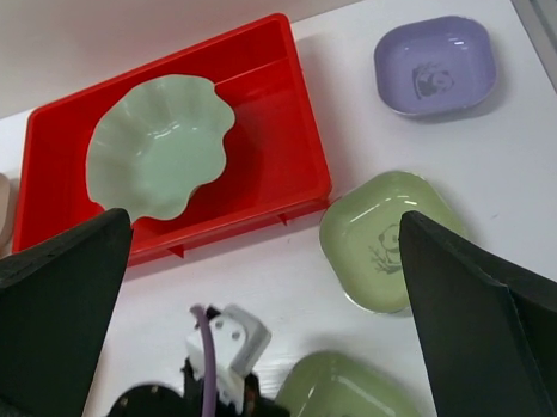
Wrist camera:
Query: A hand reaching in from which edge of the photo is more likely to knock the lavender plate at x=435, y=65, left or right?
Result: right
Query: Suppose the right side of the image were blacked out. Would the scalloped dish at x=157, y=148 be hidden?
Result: no
